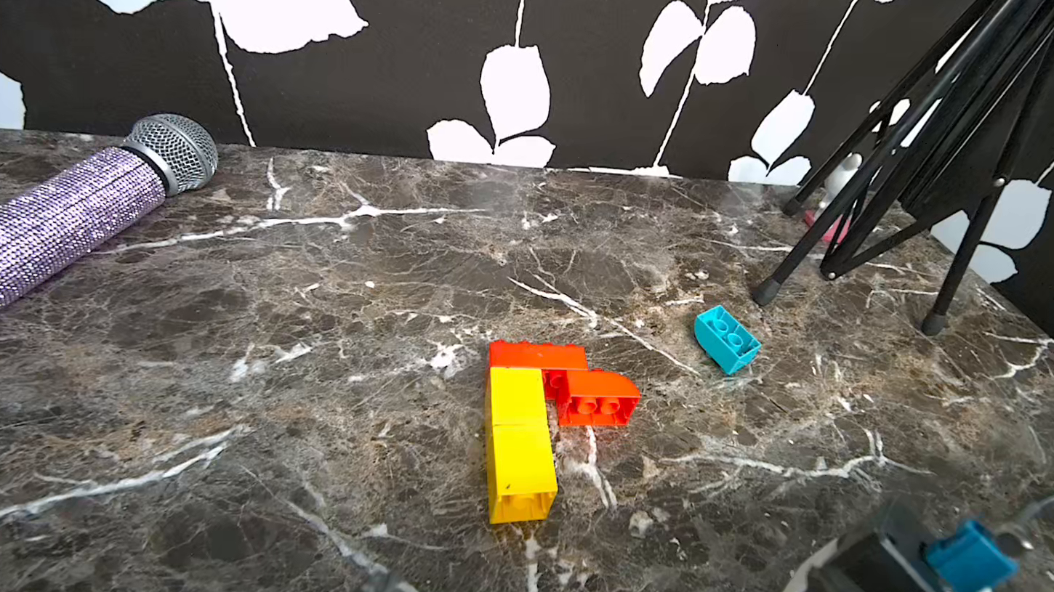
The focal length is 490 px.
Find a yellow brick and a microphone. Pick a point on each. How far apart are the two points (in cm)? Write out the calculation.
Yellow brick: at (522, 484), depth ≈ 25.2 cm
Microphone: at (42, 224), depth ≈ 27.4 cm
Difference in the image plane ≈ 30.2 cm
Depth difference = 27.4 - 25.2 = 2.2 cm
Distance = sqrt(difference in the image plane^2 + depth difference^2) = sqrt(30.2^2 + 2.2^2) = 30.3 cm
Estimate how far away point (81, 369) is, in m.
0.261
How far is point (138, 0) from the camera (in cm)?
36.5
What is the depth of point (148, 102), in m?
0.407
